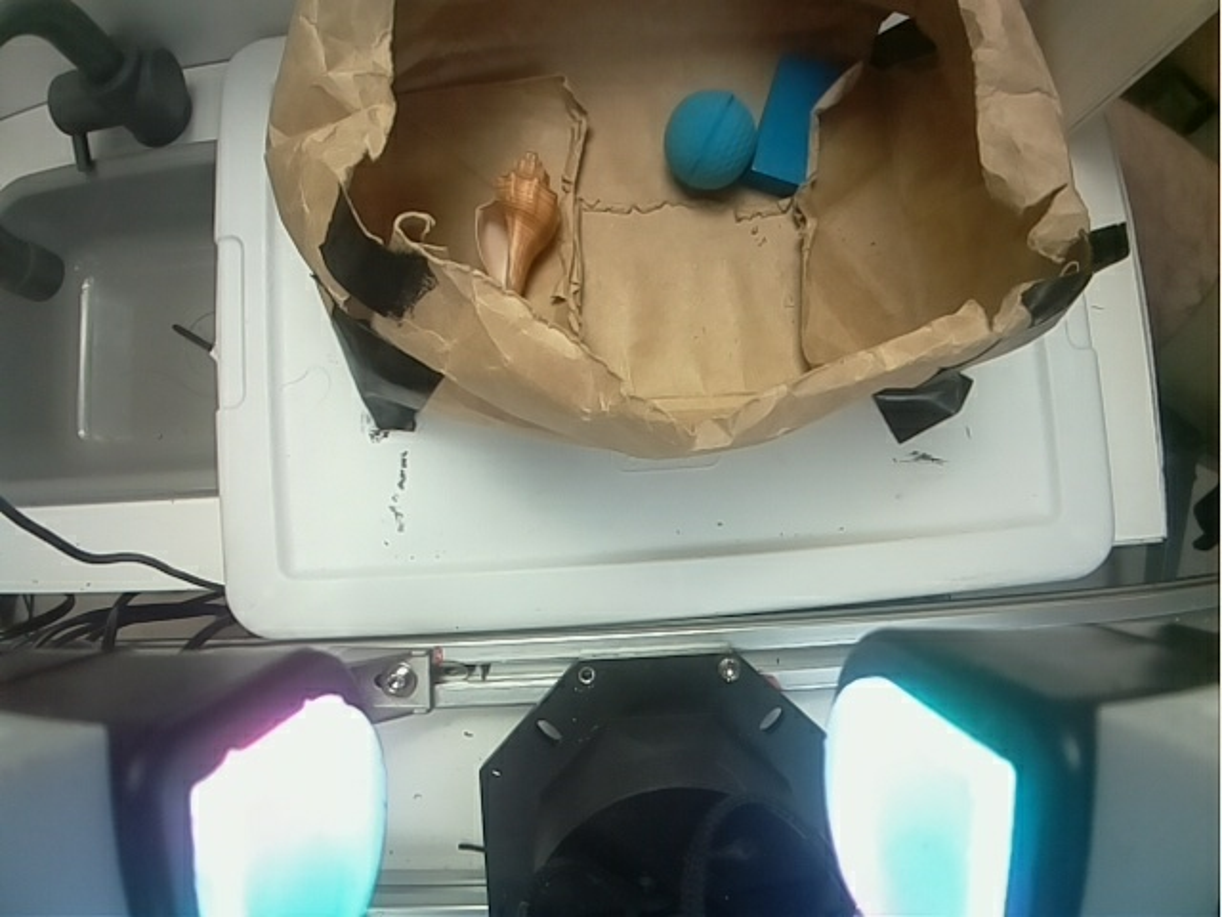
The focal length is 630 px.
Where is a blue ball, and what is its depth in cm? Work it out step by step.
Pixel: (711, 132)
Edge pixels: (710, 90), (710, 190)
Apparent size = 190 - 90 = 100 px
Real size: about 4.1 cm
Distance from the camera = focal length * real size / apparent size = 630 * 4.1 / 100 = 25.8 cm
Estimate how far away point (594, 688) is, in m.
0.25
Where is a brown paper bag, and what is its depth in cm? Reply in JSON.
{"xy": [680, 323], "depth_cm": 28.1}
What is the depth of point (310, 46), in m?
0.18
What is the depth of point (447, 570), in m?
0.27
